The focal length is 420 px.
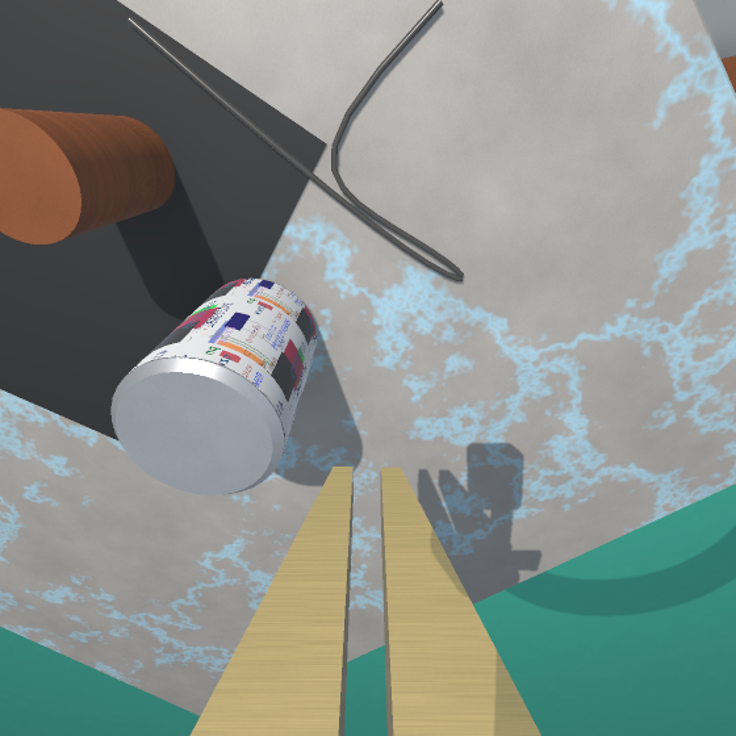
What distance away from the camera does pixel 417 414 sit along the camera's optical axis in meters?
0.302

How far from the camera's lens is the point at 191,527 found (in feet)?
1.217

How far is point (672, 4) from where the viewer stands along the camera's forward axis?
18.7 centimetres

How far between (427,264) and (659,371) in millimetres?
174

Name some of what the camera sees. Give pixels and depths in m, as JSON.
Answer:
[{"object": "can", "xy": [220, 391], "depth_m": 0.164}, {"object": "cylinder", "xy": [76, 172], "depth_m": 0.155}]

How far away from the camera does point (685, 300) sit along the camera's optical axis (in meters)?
0.254

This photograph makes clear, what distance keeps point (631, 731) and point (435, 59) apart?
111.12 inches

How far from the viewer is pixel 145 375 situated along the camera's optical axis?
0.163m

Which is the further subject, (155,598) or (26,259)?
(155,598)

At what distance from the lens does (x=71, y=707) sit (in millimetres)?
2036

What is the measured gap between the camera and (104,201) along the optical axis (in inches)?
6.81

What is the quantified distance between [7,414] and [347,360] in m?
0.264

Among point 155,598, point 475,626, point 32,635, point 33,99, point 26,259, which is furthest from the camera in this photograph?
point 32,635

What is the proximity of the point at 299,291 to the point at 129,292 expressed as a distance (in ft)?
0.352

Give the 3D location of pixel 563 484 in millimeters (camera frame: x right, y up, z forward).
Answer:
(155, -92, 331)

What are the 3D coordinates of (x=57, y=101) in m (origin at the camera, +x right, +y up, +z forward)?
(-0.159, 0.136, 0.213)

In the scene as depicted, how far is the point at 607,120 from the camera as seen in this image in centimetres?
21.0

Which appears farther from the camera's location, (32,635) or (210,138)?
(32,635)
